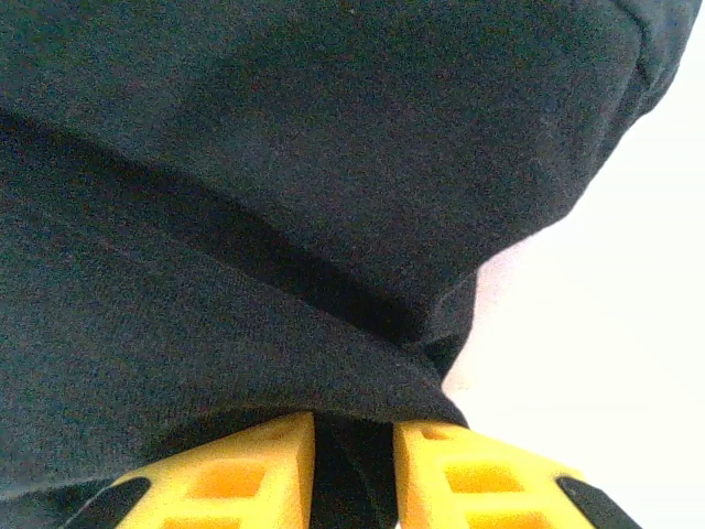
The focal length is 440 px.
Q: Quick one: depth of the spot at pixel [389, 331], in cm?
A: 9 centimetres or so.
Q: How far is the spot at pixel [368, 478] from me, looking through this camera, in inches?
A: Looks like 3 inches.
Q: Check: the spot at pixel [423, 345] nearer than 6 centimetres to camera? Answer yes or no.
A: No
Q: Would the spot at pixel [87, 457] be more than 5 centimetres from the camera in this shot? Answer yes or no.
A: Yes
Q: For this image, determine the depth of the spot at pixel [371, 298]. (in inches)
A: The spot at pixel [371, 298] sits about 3 inches away.
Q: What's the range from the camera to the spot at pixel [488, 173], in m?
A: Somewhere near 0.08 metres.
